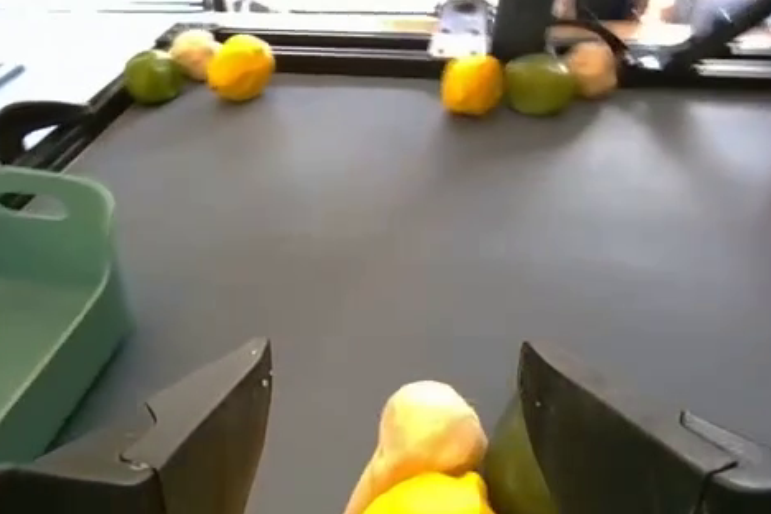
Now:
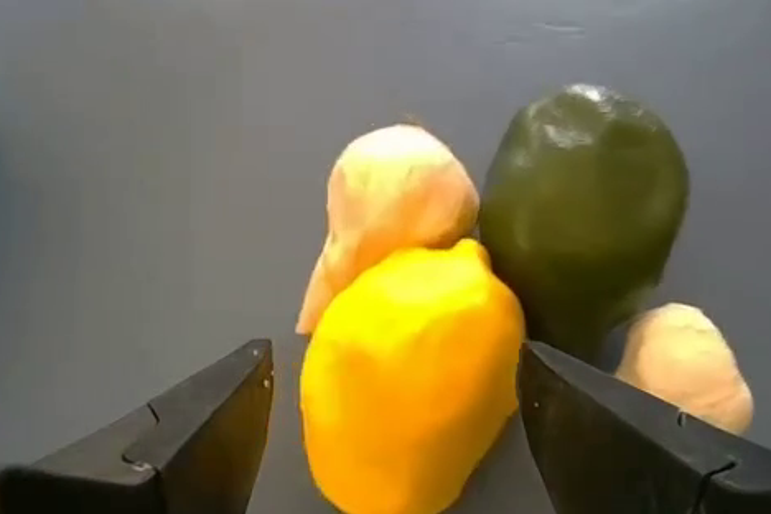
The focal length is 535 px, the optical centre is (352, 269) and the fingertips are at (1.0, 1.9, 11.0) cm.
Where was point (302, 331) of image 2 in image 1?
out of view
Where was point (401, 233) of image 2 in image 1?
[427, 460]
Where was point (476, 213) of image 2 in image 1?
[484, 453]
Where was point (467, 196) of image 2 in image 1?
[478, 441]
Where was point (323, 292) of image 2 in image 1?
[367, 491]
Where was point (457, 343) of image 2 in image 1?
out of view
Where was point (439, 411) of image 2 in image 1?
out of view
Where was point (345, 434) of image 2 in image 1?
out of view
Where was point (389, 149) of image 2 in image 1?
[428, 399]
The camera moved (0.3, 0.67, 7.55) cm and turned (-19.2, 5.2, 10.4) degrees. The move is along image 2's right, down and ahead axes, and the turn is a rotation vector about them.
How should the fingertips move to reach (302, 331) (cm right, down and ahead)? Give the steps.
In image 1: out of view, so can't triangulate
Depth by eye: about 15.5 cm
Right of the camera = (x - centre x) * depth / focal length = (302 - 352) * 15.5 / 535 = -1.4 cm
Down from the camera = (y - centre y) * depth / focal length = (331 - 269) * 15.5 / 535 = 1.8 cm
From the fingertips = (right, down, depth) - fingertips = (-1.4, 1.8, 15.5) - (1.0, 1.9, 11.0) = (-2.4, -0.1, 4.5) cm
Between the fingers? no
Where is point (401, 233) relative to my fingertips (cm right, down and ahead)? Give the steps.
In image 1: (427, 460)
Lens distortion: small
Corrected for the turn = (427, 460) rotated by (19.2, -5.2, -10.4) degrees = (390, 262)
Shift in y = 262 - 233 = 29 px
Pixels from centre = 262 - 269 = -7 px
Depth = (focal length * move down - pixels from centre * move ahead) / shift = (535 * 0.67 - (-7) * 7.55) / 29 = (358.45 - (-52.85)) / 29 = 411.3 / 29 = 14.2 cm
Right of the camera = (x - centre x) * depth / focal length = (401 - 352) * 14.2 / 535 = 1.3 cm
Down from the camera = (y - centre y) * depth / focal length = (233 - 269) * 14.2 / 535 = -1.0 cm
From the fingertips = (right, down, depth) - fingertips = (1.3, -1.0, 14.2) - (1.0, 1.9, 11.0) = (0.3, -2.9, 3.2) cm
Between the fingers? no
